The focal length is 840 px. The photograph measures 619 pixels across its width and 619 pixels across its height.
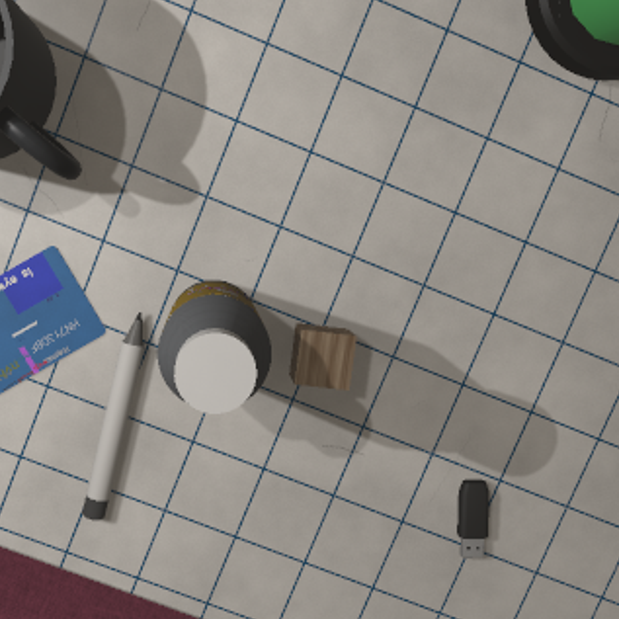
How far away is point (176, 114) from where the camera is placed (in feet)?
1.428

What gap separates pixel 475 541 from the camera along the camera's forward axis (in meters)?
0.472

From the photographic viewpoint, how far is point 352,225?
45.2cm

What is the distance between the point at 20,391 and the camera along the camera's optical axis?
17.34 inches

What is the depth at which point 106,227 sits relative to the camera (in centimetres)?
43.7

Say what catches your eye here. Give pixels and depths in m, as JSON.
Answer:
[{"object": "bottle", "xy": [215, 352], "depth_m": 0.304}, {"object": "plug", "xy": [473, 518], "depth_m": 0.468}, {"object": "marker", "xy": [114, 422], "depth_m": 0.436}, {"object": "block", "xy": [323, 356], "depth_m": 0.429}, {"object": "card", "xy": [10, 327], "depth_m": 0.435}]

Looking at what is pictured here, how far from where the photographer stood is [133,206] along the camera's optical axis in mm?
437

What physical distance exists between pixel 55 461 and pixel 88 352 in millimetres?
63

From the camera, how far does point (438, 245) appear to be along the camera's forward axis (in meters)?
0.459

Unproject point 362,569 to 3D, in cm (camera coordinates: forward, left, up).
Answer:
(47.3, -2.9, -14.6)

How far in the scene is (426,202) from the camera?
45.5cm

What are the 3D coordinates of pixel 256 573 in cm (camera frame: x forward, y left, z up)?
(46.6, 3.0, -14.8)
